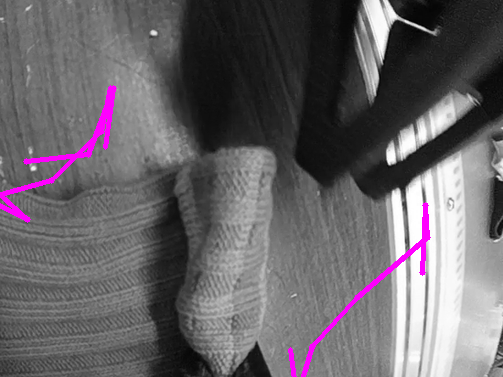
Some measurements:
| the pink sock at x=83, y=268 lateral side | left |
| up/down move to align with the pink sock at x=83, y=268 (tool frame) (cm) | up 3.5 |
